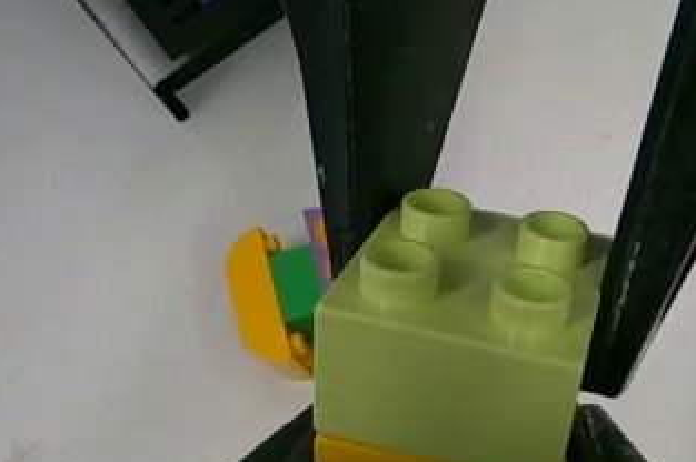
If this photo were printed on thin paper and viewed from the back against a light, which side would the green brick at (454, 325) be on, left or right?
left
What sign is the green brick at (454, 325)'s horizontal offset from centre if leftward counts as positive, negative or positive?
negative
